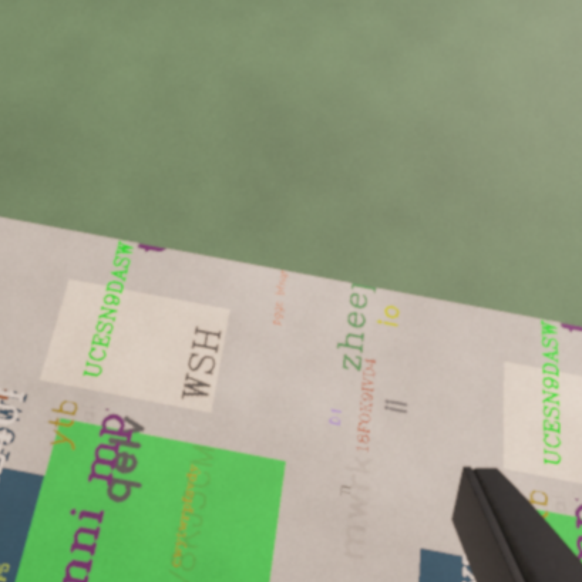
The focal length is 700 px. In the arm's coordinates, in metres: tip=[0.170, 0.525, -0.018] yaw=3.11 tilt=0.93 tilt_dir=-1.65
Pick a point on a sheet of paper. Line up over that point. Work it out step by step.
Sheet of paper: pixel (160, 444)
Where the gripper would land, going straight down: (204, 519)
Offset right in the picture ~ -0.012 m
Offset up in the picture ~ 0.019 m
Picture right, in the arm's axes = (cos(yaw), sin(yaw)) = (cos(3.11), sin(3.11)) = (-1.000, 0.032)
Picture up, in the arm's axes = (-sin(yaw), cos(yaw)) = (-0.032, -1.000)
Move = offset right * picture right + offset up * picture up = -0.012 * (-1.000, 0.032) + 0.019 * (-0.032, -1.000) = (0.011, -0.019) m
Target = tip + move = (0.170, 0.525) + (0.011, -0.019) = (0.181, 0.506) m
Distance to move = sqrt(0.011**2 + (-0.019)**2) = 0.022 m
Lined up to begin with (within 0.02 m)? 0.022 >= 0.02, so no
